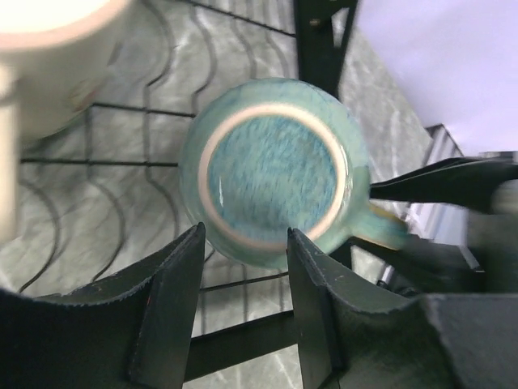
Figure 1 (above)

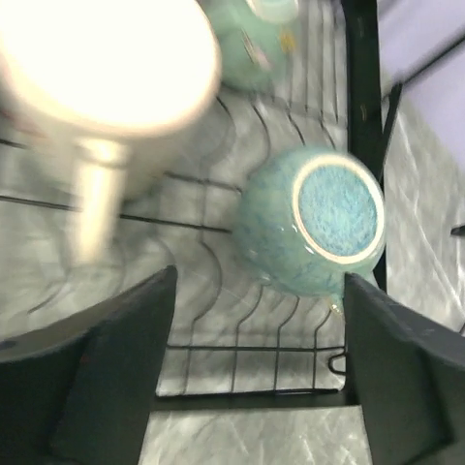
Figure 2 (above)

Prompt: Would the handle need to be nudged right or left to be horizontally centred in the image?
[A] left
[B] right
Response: B

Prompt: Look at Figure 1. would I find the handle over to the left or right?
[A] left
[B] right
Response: B

